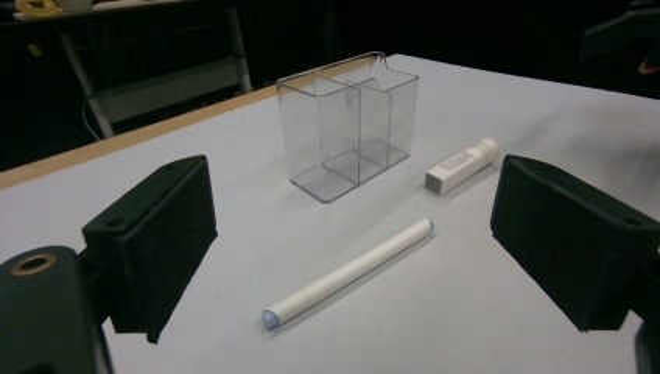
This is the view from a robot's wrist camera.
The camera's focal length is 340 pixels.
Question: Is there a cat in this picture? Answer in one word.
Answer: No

Question: Given the spot at pixel (561, 103) and the spot at pixel (539, 231), return the one closer to the camera.
Answer: the spot at pixel (539, 231)

Question: If you measured from the camera, would the short white tube located at (463, 164) or the thin white stick located at (349, 271) be closer?
Answer: the thin white stick

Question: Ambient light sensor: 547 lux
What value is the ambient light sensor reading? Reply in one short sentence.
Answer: The ambient light sensor reads 547 lux.

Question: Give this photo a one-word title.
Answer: Tabletop

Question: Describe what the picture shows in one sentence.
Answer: Two dark gripper fingers frame a white table holding a clear divided plastic container, a white marker-like stick with blue ends, and a small white capped tube.

